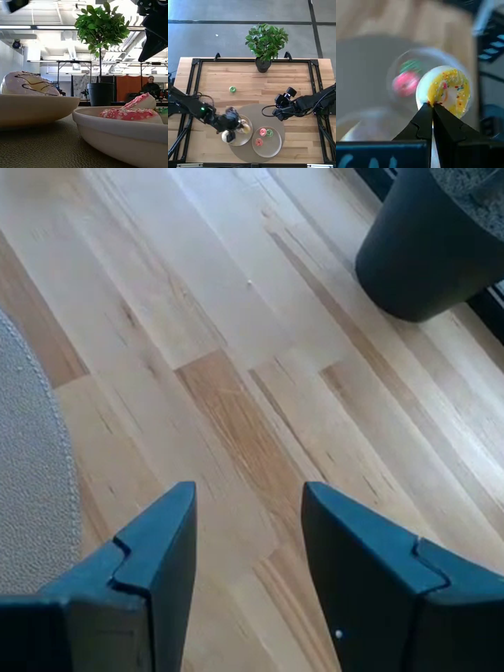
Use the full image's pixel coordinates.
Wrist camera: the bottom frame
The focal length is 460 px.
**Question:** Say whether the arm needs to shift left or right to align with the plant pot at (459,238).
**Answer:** With respect to the fingers, the plant pot at (459,238) is located on the right.

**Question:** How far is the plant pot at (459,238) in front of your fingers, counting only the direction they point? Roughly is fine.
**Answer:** Along where the gripper points, the separation between its tips and the plant pot at (459,238) is 20 cm.

